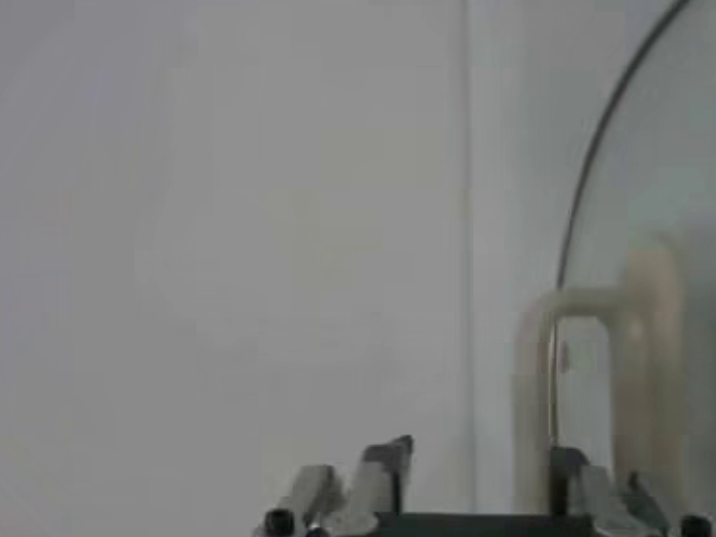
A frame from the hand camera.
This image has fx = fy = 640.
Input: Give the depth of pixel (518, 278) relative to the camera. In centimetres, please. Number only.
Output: 40.2
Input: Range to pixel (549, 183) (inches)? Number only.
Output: 13.7
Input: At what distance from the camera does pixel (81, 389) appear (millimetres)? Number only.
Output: 526
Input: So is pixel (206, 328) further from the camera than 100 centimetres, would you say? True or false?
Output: False
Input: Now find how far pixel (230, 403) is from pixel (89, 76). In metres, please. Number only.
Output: 0.280
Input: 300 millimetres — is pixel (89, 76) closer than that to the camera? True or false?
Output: False
